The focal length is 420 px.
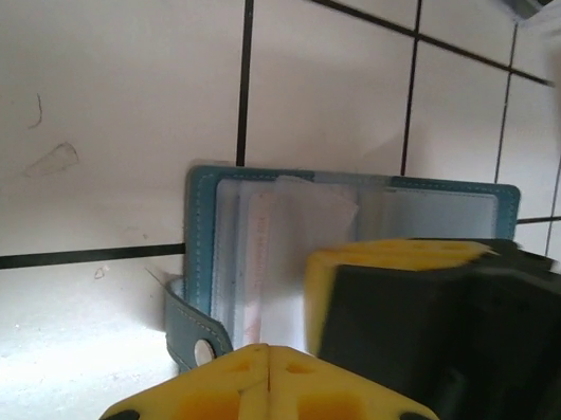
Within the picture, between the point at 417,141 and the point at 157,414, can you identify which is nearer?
the point at 157,414

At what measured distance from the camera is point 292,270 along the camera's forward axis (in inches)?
6.72

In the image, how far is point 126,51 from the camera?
129 mm

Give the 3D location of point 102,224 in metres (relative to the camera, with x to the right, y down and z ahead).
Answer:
(-0.057, 0.005, 0.131)

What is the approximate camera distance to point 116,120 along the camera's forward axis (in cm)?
13.0

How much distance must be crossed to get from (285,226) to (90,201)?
0.07 metres

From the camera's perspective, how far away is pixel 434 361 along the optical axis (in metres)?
0.11

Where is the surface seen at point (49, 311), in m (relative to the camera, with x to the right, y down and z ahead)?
(-0.071, 0.031, 0.125)

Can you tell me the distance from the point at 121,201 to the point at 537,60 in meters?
0.30

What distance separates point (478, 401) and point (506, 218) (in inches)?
7.81

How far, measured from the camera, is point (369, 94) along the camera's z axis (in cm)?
19.8

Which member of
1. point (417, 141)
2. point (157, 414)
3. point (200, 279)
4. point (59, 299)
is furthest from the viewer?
point (417, 141)

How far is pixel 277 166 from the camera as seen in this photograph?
0.562ft

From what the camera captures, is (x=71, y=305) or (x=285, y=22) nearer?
(x=71, y=305)

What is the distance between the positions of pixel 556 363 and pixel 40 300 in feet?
0.45

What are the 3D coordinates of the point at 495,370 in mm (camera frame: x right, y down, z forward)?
(52, 39, 102)

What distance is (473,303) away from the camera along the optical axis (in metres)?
0.11

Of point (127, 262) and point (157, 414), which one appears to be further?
point (127, 262)

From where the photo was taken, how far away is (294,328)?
0.17m

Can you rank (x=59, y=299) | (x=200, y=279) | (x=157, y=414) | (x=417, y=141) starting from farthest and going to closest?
(x=417, y=141), (x=200, y=279), (x=59, y=299), (x=157, y=414)

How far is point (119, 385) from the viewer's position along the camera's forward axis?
142 millimetres

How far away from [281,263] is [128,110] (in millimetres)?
81

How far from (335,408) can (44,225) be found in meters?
0.10
